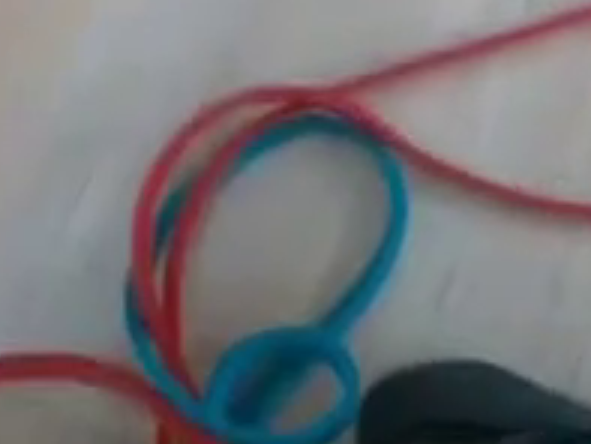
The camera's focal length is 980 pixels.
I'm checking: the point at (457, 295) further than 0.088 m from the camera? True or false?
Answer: true
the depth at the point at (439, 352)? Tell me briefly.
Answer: 0.122 m.
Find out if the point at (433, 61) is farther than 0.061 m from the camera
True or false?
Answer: true
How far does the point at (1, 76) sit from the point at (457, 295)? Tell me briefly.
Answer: Around 0.058 m, point to point.
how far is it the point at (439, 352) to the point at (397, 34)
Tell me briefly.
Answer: Roughly 0.040 m in a straight line.
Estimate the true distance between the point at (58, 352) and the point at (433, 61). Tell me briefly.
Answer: About 0.057 m.
